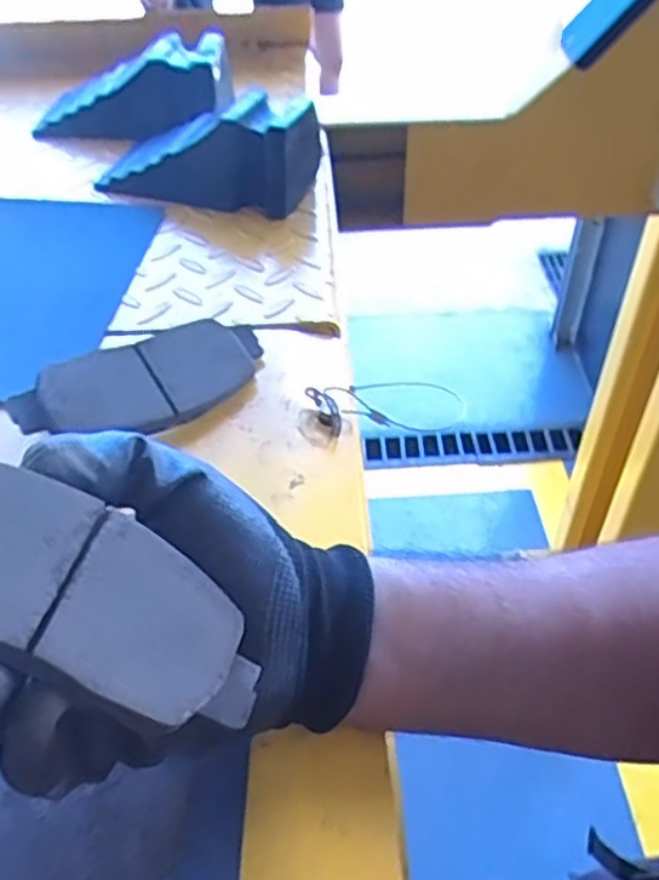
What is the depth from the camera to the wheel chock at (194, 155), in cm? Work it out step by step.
Edges: (120, 160), (311, 187)
Physical size across the view: about 15.0 cm
Apparent size = sqrt((311 - 120)^2 + (187 - 160)^2) = 193 px
Focal length: about 760 px
Distance from the camera = focal length * physical size / apparent size = 760 * 15.0 / 193 = 59.1 cm
